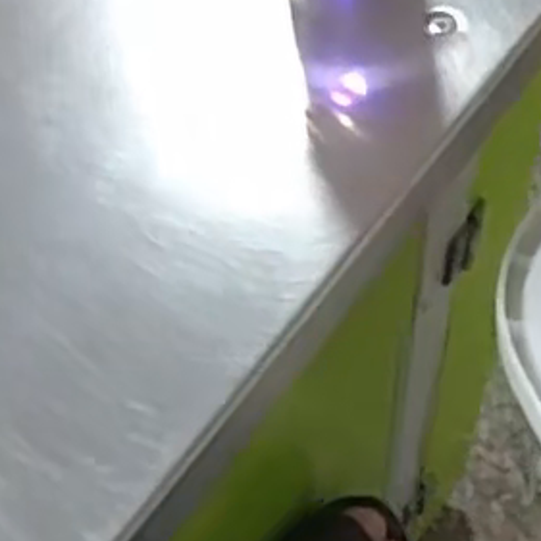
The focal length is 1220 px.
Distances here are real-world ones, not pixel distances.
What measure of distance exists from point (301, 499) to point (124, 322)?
10.68 inches

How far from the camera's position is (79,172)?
48.9cm

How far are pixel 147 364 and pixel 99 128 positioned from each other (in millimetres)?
114

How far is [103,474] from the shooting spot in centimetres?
41.0

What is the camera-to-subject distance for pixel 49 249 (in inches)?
18.42

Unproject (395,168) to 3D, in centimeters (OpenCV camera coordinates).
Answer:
(4.9, -4.0, 47.6)

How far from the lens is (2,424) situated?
16.68 inches

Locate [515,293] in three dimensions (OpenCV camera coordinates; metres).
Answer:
(0.104, 0.010, 0.517)

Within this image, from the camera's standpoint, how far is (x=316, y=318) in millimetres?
449

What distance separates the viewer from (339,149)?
48.3 cm

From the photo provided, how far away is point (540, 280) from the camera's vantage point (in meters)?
0.522

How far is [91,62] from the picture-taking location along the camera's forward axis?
0.521m

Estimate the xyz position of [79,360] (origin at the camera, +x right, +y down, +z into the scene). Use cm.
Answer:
(-6.7, 3.2, 43.9)

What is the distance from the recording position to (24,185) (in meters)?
0.485
